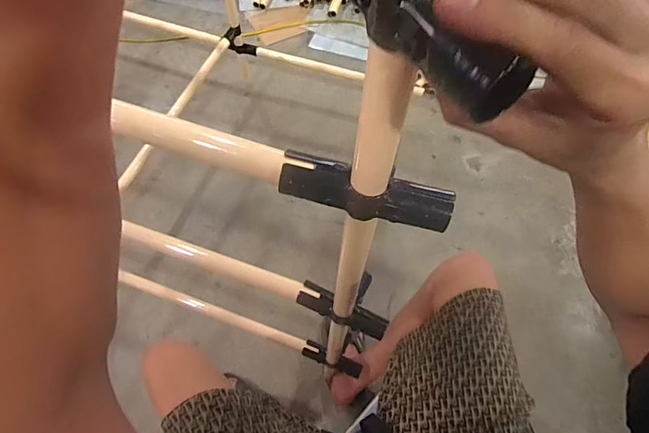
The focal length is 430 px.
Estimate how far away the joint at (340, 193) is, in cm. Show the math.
Endpoints: (280, 170), (452, 216)
Actual size ≈ 13.5 cm
Size in the image = √((452 − 280)² + (216 − 170)²) = 178 px
Depth = focal length × actual size / size in the image = 430 × 13.5 / 178 = 32.6 cm
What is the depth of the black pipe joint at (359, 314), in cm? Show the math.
Endpoints: (303, 283), (388, 321)
Actual size ≈ 13.5 cm
Size in the image = √((388 − 303)² + (321 − 283)²) = 93 px
Depth = focal length × actual size / size in the image = 430 × 13.5 / 93 = 62.4 cm
